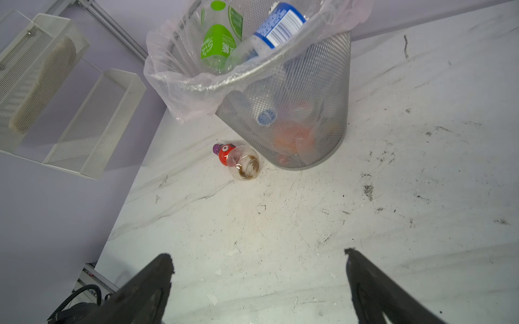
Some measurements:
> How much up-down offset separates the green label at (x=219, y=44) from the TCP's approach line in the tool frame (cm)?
10.6cm up in the wrist view.
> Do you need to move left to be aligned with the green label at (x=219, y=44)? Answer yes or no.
Yes
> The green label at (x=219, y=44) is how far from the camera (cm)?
About 27.8cm from the camera.
